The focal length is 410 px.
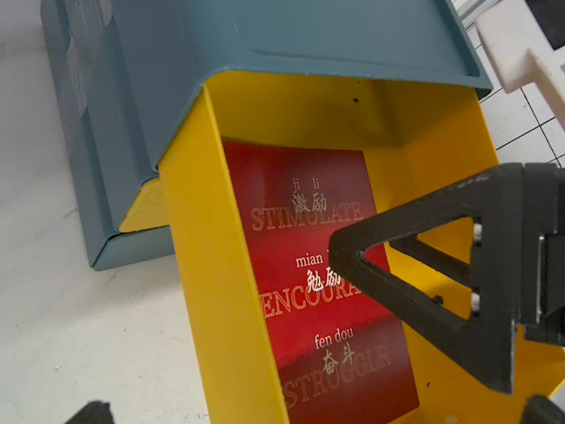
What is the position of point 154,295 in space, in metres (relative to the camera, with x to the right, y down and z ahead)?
(-0.093, 0.057, 0.314)

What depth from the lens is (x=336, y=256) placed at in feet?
0.56

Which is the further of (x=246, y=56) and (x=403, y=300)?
(x=403, y=300)

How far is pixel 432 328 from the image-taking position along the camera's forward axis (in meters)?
0.14

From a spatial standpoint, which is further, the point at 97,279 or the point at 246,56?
the point at 97,279

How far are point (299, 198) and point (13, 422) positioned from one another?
0.20 metres

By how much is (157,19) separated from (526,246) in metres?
0.15

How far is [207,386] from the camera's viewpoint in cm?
16.1

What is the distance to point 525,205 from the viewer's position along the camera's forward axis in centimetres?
12.1

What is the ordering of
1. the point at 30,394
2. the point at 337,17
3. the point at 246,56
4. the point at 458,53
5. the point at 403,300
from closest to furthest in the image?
the point at 246,56 → the point at 403,300 → the point at 337,17 → the point at 458,53 → the point at 30,394

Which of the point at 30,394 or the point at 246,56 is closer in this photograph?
the point at 246,56

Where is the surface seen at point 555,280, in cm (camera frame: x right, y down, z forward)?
(8.6, 2.0, 12.6)

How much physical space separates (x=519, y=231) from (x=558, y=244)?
1.5cm

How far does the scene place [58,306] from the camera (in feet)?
0.92

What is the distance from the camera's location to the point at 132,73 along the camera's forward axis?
177 mm

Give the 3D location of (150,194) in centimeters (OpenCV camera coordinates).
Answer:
(-6.1, -0.9, 19.7)

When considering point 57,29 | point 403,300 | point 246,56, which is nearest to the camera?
point 246,56

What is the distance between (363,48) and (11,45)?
28.7 centimetres

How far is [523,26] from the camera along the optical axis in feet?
0.51

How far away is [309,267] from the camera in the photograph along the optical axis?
0.20m

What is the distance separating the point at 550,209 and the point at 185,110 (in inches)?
4.72

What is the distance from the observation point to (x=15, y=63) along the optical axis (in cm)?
31.6
